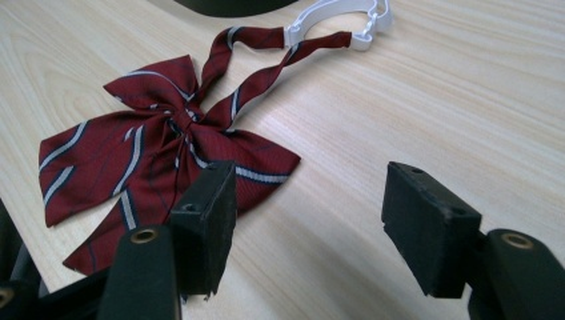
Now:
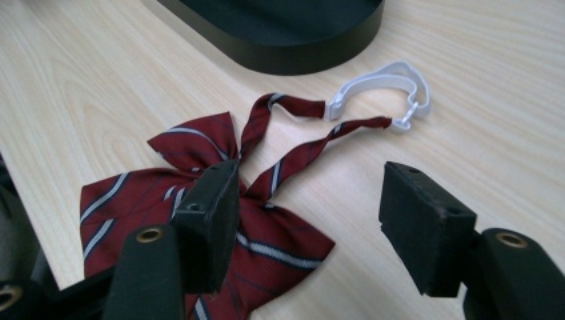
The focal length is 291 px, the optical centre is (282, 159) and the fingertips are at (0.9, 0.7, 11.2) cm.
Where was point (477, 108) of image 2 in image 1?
[443, 17]
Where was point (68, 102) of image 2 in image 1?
[28, 69]
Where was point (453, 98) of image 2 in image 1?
[417, 11]
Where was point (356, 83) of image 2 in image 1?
[315, 9]
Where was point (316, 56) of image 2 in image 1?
out of view
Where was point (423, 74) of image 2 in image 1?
out of view
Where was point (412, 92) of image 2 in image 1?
[372, 7]
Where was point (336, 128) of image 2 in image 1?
[293, 47]
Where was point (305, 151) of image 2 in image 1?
[264, 75]
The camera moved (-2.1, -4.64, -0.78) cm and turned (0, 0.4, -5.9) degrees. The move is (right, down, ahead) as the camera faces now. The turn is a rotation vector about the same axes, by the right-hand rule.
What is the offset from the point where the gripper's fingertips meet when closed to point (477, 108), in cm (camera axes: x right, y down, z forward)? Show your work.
Same point in image 1: (443, 17)
Lens distortion: small
Corrected for the turn = (443, 17) rotated by (0, -0.4, 5.9) degrees = (454, 35)
Shift in y = 35 - 108 = -73 px
Pixels from centre = 35 - 159 = -124 px
Depth = (focal length · move down - pixels from centre · move ahead) / shift = (291 · (-4.64) - (-124) · (-0.78)) / (-73) = (-1350.24 - 96.72) / (-73) = -1446.96 / (-73) = 19.8 cm
Right of the camera ≈ 13.4 cm
Down from the camera ≈ -3.5 cm
From the fingertips = (right, down, depth) - fingertips = (13.4, -3.5, 19.8) - (0.9, 0.7, 11.2) = (12.5, -4.2, 8.6) cm
If I closed now, would that point be between the fingertips? no
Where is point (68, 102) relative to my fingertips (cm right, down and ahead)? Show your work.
Same point in image 1: (28, 69)
Lens distortion: small
Corrected for the turn = (28, 69) rotated by (0, -0.4, 5.9) degrees = (35, 43)
Shift in y = 43 - 102 = -59 px
Pixels from centre = 43 - 159 = -116 px
Depth = (focal length · move down - pixels from centre · move ahead) / shift = (291 · (-4.64) - (-116) · (-0.78)) / (-59) = (-1350.24 - 90.48) / (-59) = -1440.72 / (-59) = 24.4 cm
Right of the camera ≈ -18.1 cm
Down from the camera ≈ -4.9 cm
From the fingertips = (right, down, depth) - fingertips = (-18.1, -4.9, 24.4) - (0.9, 0.7, 11.2) = (-19.0, -5.6, 13.2) cm
If I closed now, would that point be between the fingertips? no
